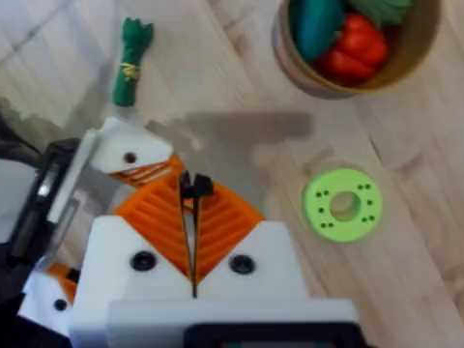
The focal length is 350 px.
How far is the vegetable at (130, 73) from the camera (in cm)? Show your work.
Actual size ≈ 9.7 cm
Opposite edges: (126, 106), (139, 19)
Size in the image = √((139 - 126)² + (106 - 19)²) = 88 px
Depth = focal length · actual size / size in the image = 350 · 9.7 / 88 = 38.6 cm
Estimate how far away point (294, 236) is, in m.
0.444
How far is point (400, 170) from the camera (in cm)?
42.7
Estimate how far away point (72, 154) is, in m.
0.246
